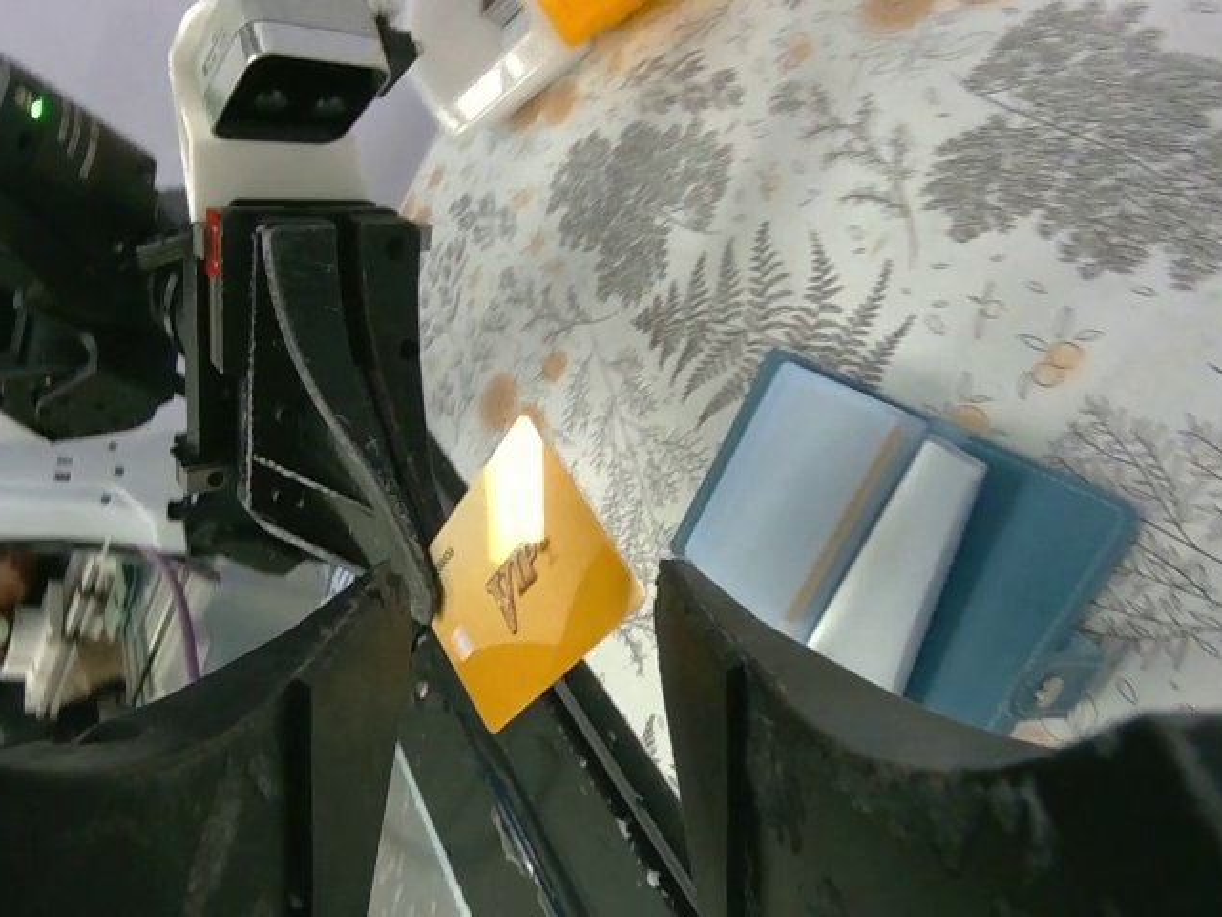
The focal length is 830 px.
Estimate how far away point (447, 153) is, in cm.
65.7
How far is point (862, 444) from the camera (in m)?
0.311
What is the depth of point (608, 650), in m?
0.409
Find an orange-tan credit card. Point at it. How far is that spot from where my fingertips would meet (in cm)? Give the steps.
Where the fingertips would meet: pixel (532, 570), depth ≈ 14.9 cm
Orange-tan credit card: pixel (543, 591), depth ≈ 20.4 cm
Forward = object depth − fingertip depth = 20.4 − 14.9 = 5.5 cm
Right of the fingertips ≈ 0.2 cm
Down from the fingertips ≈ 1.2 cm
Straight-line distance = √(forward² + right² + down²) = √(5.5² + 0.2² + 1.2²) = 5.6 cm
